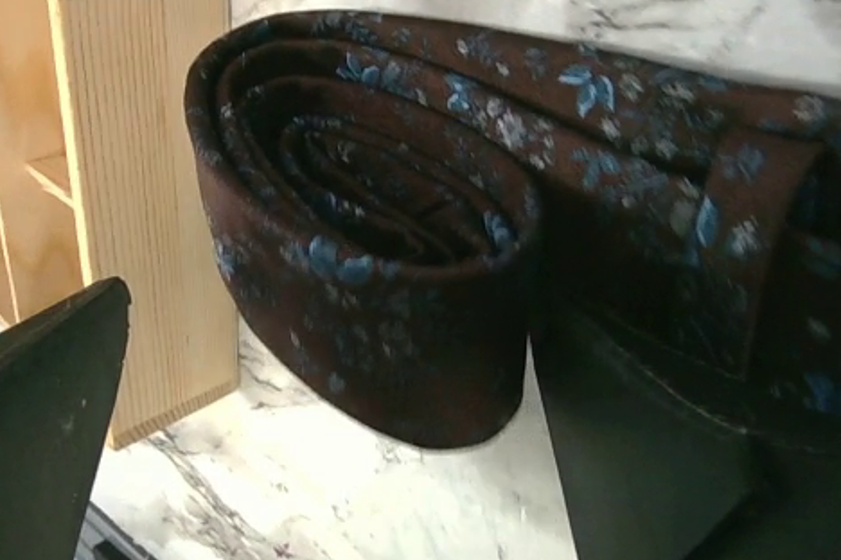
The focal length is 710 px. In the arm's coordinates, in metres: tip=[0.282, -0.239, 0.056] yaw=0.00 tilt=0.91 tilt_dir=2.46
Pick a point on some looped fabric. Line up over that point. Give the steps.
Looped fabric: pixel (412, 180)
Spot straight below the gripper: (328, 297)
Offset right in the image ≈ 0.003 m
Offset up in the image ≈ 0.022 m
Image right, in the arm's axes = (cos(yaw), sin(yaw)) = (cos(0.00), sin(0.00)) = (1.000, 0.000)
Image up, in the arm's axes = (-sin(yaw), cos(yaw)) = (0.000, 1.000)
Move = offset right × image right + offset up × image up = 0.003 × (1.000, 0.000) + 0.022 × (0.000, 1.000) = (0.003, 0.022) m
Target = tip + move = (0.282, -0.239) + (0.003, 0.022) = (0.285, -0.217) m
Length of the move = √(0.003² + 0.022²) = 0.022 m
Lined up before moving (within 0.02 m)? 0.022 ≥ 0.02, so no
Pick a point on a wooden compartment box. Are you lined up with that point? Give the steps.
Wooden compartment box: pixel (33, 51)
Spot straight below the gripper: (328, 297)
Offset right in the image ≈ -0.168 m
Offset up in the image ≈ 0.035 m
Image right, in the arm's axes = (cos(yaw), sin(yaw)) = (cos(0.00), sin(0.00)) = (1.000, 0.000)
Image up, in the arm's axes = (-sin(yaw), cos(yaw)) = (0.000, 1.000)
Move = offset right × image right + offset up × image up = -0.168 × (1.000, 0.000) + 0.035 × (0.000, 1.000) = (-0.168, 0.035) m
Target = tip + move = (0.282, -0.239) + (-0.168, 0.035) = (0.114, -0.204) m
Length of the move = √((-0.168)² + 0.035²) = 0.172 m
Lined up (within 0.02 m)? 0.172 ≥ 0.02, so no
